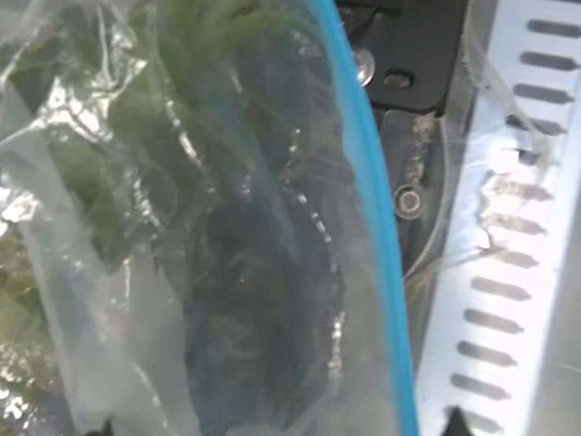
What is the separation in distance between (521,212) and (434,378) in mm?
64

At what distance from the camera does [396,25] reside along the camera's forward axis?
7.15 inches

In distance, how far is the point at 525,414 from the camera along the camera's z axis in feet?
0.599

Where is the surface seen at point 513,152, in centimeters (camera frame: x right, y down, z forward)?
(8.0, -2.3, 18.1)

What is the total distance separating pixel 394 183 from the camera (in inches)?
7.42

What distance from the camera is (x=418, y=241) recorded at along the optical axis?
0.615 ft

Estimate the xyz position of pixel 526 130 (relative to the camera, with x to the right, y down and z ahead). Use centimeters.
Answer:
(8.4, -3.0, 18.0)

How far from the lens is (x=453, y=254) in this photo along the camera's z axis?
185 mm

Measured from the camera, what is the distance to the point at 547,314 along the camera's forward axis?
7.12 inches

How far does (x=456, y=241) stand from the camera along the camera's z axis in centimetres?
18.5

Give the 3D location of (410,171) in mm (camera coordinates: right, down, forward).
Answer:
(44, -17, 188)

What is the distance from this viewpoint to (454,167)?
0.185m

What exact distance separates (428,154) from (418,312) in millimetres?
54

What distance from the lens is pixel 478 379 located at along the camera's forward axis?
18.5 centimetres
